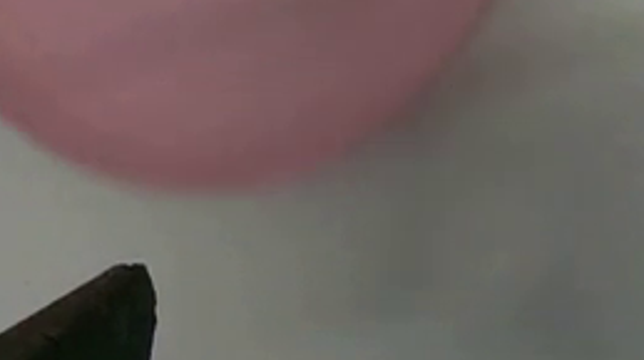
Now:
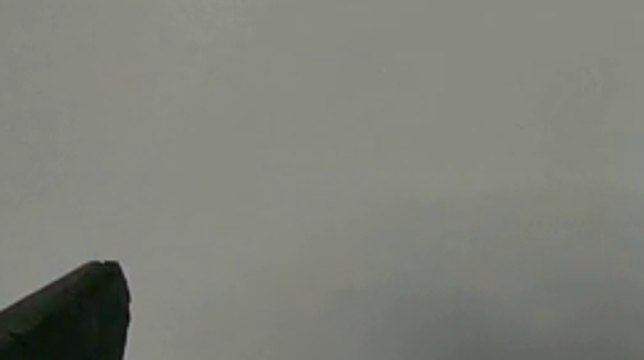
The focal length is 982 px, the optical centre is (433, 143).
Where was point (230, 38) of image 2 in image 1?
out of view
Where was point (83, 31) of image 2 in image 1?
out of view
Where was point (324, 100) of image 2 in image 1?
out of view
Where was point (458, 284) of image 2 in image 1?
out of view
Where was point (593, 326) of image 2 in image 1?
out of view
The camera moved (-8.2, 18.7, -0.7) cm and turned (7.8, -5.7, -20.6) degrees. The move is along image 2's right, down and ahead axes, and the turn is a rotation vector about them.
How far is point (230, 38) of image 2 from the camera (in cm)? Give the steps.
Match in image 1: out of view, so can't triangulate
Depth: about 34.7 cm
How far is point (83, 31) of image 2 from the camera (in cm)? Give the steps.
Match in image 1: out of view, so can't triangulate
Depth: about 37.5 cm
